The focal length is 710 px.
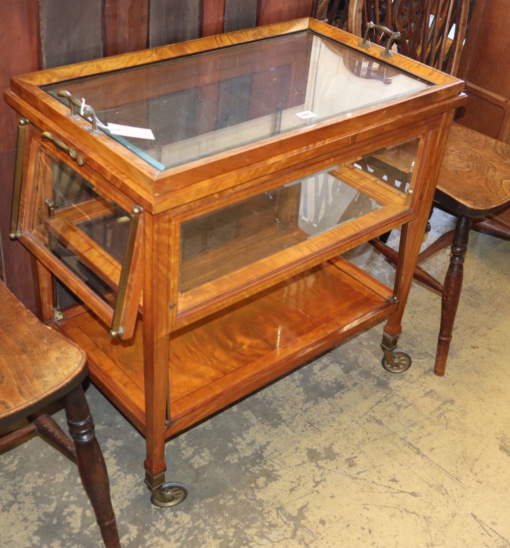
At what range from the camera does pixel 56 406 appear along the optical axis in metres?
2.20

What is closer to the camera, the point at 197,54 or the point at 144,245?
the point at 144,245

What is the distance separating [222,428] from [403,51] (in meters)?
1.38

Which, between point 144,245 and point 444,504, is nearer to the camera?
point 144,245

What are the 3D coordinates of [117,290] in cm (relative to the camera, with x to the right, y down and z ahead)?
(-30, 4, 154)

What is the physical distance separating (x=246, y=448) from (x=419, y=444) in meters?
0.54

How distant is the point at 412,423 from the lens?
226 centimetres

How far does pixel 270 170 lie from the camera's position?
152 cm

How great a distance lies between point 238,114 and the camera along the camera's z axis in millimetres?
1664

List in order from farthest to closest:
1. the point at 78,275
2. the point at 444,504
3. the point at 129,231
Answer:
the point at 444,504 > the point at 78,275 > the point at 129,231

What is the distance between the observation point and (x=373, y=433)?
2.22 meters

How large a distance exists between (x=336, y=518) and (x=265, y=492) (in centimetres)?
21

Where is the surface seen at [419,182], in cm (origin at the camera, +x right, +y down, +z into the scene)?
(47, -26, 201)

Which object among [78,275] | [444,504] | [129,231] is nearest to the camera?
[129,231]

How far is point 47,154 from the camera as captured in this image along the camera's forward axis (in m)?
1.66

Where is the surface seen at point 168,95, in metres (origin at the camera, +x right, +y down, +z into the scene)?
(-0.21, -0.44, 1.72)

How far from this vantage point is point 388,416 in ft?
7.48

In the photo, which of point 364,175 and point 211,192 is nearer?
point 211,192

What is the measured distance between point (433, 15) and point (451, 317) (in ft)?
3.41

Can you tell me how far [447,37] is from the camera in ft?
7.72

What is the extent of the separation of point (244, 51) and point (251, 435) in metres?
1.13

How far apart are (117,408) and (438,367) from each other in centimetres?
109

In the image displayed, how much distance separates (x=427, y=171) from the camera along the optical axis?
6.57 ft
